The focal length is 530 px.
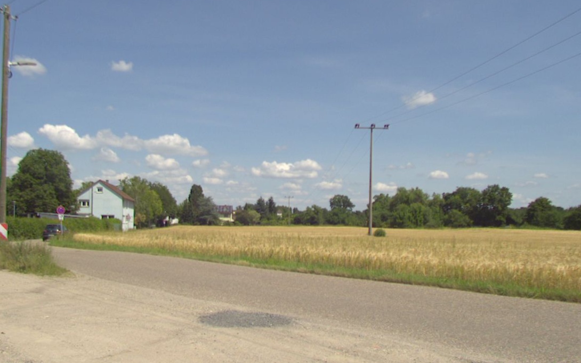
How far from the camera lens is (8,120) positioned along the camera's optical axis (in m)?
17.5

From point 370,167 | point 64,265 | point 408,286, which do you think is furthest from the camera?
point 370,167

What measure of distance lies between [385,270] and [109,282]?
6668mm

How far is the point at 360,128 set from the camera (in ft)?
203

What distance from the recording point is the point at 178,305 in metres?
8.91

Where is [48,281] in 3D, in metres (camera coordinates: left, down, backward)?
(5.91, 2.37, -12.43)

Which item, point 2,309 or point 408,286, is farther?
point 408,286

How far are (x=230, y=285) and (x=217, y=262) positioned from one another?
22.3 feet

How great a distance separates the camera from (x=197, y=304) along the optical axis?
904 centimetres

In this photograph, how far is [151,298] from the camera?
9.77 metres

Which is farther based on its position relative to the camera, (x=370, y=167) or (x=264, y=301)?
(x=370, y=167)

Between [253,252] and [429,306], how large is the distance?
416 inches

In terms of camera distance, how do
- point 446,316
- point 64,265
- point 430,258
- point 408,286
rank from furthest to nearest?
1. point 64,265
2. point 430,258
3. point 408,286
4. point 446,316

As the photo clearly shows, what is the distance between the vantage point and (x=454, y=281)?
11847mm

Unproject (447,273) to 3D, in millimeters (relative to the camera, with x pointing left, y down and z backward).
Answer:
(-3830, 2196, -13267)

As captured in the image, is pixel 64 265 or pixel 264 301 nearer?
pixel 264 301

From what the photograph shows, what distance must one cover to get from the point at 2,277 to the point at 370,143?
5192 centimetres

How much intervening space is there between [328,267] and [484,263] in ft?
13.2

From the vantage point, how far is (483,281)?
36.9 ft

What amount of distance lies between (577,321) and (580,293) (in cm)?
260

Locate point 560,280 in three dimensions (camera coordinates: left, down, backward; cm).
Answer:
(-560, 202, -1145)

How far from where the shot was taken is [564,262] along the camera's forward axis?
12.4 m

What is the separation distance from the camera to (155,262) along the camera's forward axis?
17.1 metres
